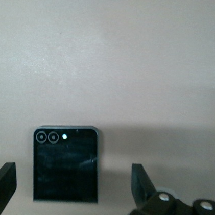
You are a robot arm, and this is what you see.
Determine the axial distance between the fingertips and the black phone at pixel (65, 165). About 2.0 in.
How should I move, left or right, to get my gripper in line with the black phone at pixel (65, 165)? Left, I think.
